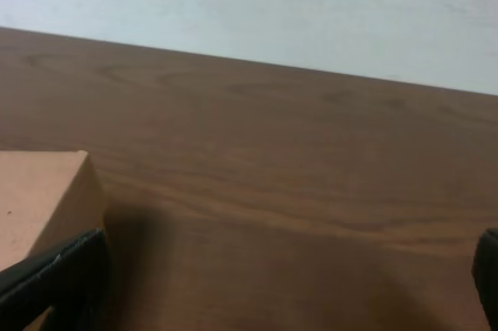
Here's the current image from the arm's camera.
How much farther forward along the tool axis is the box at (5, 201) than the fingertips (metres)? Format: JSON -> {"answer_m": 0.086}
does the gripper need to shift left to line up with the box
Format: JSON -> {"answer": true}
